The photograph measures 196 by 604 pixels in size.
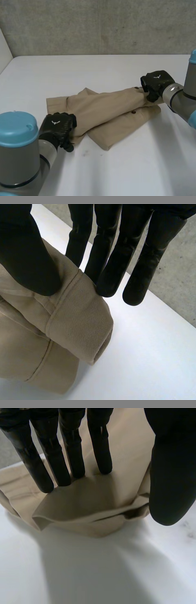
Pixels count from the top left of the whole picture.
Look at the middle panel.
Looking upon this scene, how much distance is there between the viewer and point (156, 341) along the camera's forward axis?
1.378ft

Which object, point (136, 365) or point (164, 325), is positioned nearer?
point (136, 365)

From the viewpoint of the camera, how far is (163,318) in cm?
49.9

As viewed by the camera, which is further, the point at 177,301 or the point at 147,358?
the point at 177,301

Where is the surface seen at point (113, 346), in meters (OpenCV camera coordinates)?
(0.034, 0.098, 0.360)

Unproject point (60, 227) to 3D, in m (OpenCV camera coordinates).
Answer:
(-0.149, -0.296, 0.620)

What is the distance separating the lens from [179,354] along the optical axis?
1.366 ft

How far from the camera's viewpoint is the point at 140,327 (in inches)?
17.08

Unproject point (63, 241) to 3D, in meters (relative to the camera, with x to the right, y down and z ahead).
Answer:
(-0.122, -0.212, 0.552)

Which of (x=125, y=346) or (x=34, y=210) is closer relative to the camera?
(x=125, y=346)

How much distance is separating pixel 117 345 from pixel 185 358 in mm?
184

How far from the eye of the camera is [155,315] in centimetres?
49.5

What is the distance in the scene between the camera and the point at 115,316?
0.421m

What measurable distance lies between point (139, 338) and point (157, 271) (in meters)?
0.263

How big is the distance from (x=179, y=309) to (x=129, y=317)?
0.708ft

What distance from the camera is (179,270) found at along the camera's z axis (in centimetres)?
52.6

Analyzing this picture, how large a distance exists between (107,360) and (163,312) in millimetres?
283

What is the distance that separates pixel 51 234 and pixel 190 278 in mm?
477

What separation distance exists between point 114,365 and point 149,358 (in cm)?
9.4

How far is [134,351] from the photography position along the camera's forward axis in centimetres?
37.6

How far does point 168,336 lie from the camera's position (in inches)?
17.76
